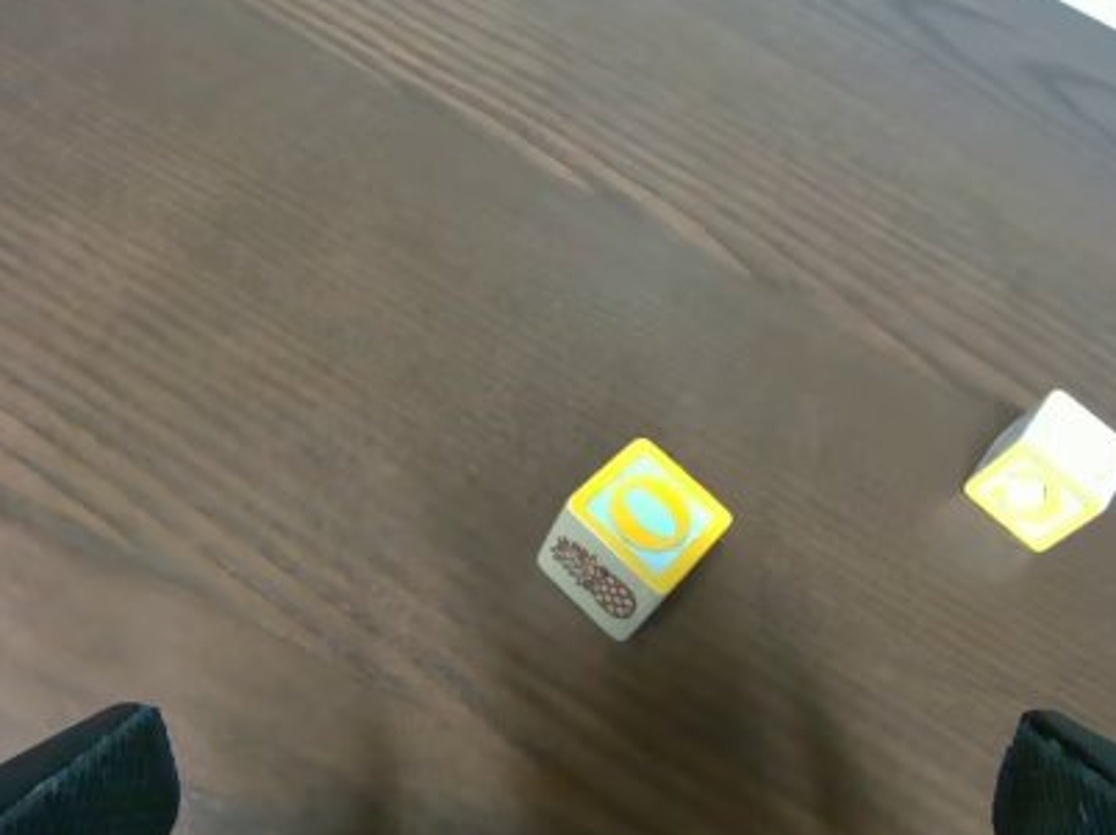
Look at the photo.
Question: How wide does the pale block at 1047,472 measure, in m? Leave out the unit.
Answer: 0.033

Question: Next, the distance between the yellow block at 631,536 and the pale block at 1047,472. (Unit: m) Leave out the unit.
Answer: 0.133

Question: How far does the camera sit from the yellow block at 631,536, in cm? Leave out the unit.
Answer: 19.6

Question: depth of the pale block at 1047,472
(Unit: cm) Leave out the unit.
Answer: 25.1

